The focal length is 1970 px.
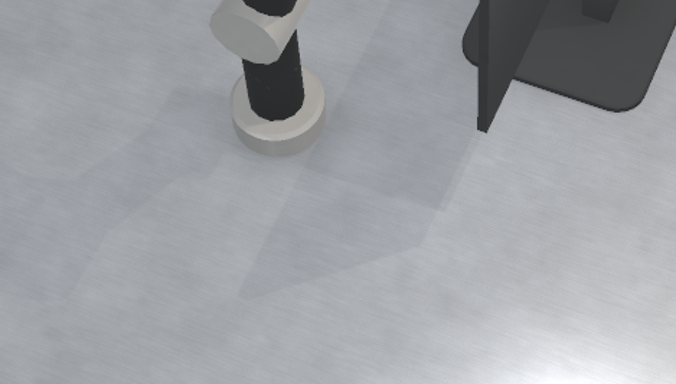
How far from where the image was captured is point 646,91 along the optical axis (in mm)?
1743

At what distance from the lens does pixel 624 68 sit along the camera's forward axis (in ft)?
5.745

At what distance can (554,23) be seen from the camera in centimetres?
177.9

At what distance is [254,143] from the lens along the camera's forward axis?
1.722 m

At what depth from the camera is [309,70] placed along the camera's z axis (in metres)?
1.742

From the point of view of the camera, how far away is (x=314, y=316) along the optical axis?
1.656 metres

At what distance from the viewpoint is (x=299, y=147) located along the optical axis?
1727 mm

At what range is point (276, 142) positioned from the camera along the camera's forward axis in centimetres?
171.0

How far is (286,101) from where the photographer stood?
66.59 inches

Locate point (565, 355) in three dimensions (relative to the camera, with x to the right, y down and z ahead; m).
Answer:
(0.186, 0.133, 1.627)

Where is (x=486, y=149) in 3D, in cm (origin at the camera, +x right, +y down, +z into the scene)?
(12.9, -3.7, 172.9)
